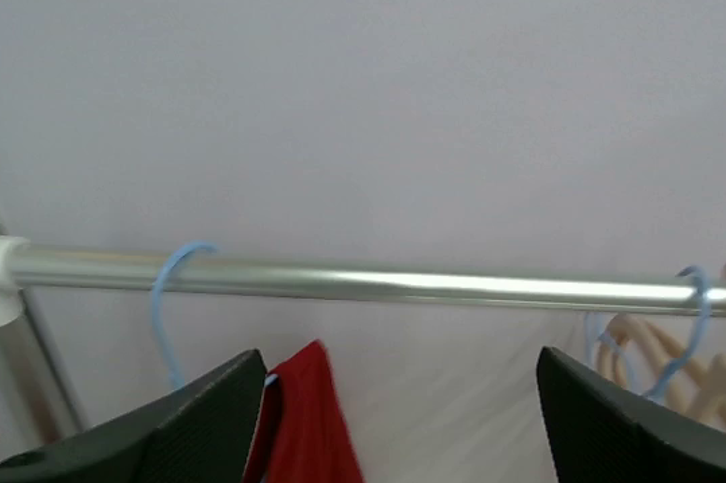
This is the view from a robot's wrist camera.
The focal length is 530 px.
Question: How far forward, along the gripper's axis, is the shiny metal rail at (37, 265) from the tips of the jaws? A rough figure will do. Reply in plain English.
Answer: Counting only the direction the gripper points, the shiny metal rail at (37, 265) is ahead of the jaw tips by 8 centimeters.

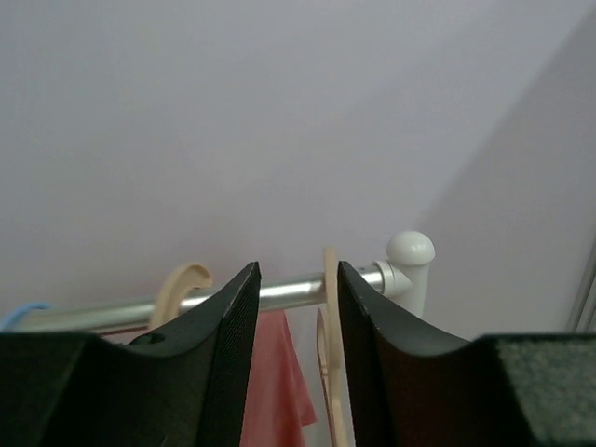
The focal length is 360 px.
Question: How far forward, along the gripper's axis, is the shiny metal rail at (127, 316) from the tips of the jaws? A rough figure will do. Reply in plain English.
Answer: Counting only the direction the gripper points, the shiny metal rail at (127, 316) is ahead of the jaw tips by 1 centimeter.

